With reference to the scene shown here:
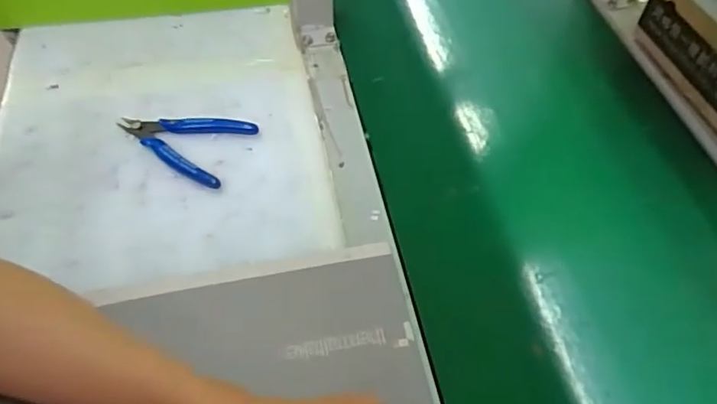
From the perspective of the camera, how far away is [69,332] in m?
0.35

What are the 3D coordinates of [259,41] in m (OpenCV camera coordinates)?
(-0.106, -0.171, 0.604)

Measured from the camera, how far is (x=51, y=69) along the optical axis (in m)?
0.58

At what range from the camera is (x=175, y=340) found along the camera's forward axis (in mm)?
385

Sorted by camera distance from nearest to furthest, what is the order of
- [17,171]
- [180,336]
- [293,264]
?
1. [180,336]
2. [293,264]
3. [17,171]

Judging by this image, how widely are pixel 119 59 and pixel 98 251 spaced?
0.811 feet

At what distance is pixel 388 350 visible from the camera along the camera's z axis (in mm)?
388

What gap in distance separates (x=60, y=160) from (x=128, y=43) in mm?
177

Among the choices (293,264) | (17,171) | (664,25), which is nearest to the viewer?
(293,264)

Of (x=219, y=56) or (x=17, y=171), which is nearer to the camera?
(x=17, y=171)

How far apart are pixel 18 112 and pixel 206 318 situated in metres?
0.31

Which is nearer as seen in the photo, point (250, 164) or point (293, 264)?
point (293, 264)

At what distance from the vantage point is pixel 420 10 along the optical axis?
765 millimetres

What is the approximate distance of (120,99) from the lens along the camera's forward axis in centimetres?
54.7

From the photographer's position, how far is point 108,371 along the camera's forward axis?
1.101ft

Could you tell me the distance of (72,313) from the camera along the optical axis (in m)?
0.36

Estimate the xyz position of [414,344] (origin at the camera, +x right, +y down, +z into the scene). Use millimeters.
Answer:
(39, 98, 390)

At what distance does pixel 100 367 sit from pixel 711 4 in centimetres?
55.7

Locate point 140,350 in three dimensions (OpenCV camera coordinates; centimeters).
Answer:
(-13.6, 9.3, 35.2)

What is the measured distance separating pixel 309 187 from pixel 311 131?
7.1cm

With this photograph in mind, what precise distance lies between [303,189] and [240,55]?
0.20 meters

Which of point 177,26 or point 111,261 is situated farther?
point 177,26

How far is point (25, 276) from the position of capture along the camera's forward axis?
0.38 m
